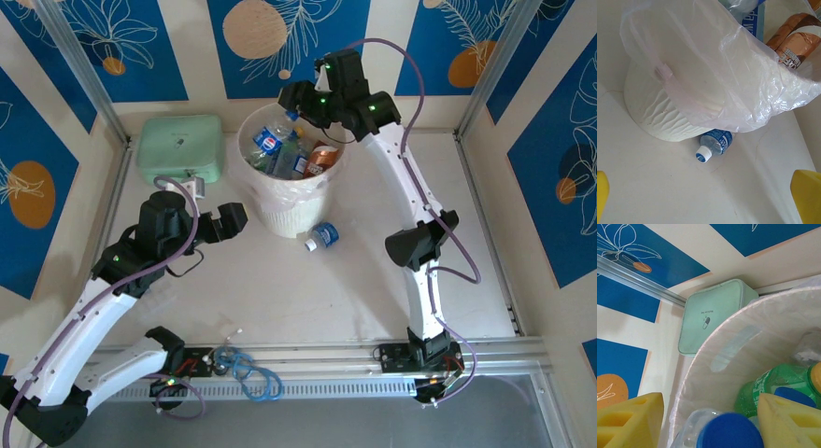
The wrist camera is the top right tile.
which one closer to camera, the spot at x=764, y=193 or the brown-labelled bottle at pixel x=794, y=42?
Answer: the brown-labelled bottle at pixel x=794, y=42
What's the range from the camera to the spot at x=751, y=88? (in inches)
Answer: 6.6 in
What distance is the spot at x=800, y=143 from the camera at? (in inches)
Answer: 28.0 in
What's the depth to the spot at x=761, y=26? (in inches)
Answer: 8.2 in
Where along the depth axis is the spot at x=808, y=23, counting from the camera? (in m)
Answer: 0.256 m
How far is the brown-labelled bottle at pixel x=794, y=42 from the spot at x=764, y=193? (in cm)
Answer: 40.4 cm
